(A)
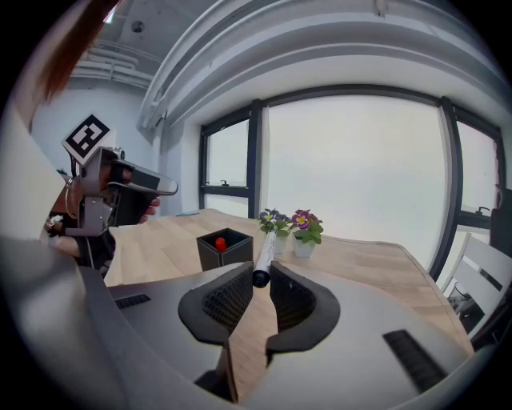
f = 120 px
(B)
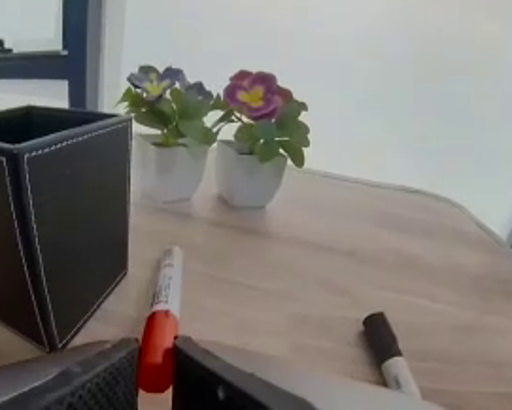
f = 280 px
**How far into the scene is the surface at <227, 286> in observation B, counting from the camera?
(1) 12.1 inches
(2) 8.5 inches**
(2) 8.5 inches

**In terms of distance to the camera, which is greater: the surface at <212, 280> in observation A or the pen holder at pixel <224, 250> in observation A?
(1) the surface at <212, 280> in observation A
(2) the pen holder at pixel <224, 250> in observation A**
(2) the pen holder at pixel <224, 250> in observation A

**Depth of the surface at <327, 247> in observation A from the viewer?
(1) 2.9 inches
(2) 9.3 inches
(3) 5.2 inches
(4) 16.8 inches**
(4) 16.8 inches

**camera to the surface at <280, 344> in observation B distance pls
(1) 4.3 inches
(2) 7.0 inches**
(2) 7.0 inches

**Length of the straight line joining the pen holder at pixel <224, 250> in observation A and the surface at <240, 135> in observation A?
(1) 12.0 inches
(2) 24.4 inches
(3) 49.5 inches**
(3) 49.5 inches

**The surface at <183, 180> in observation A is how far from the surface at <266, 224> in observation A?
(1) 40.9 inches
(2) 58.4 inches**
(2) 58.4 inches

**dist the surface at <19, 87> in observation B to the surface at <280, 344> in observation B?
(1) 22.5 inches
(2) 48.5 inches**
(2) 48.5 inches

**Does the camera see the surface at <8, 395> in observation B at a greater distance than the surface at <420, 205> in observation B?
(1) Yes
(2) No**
(2) No

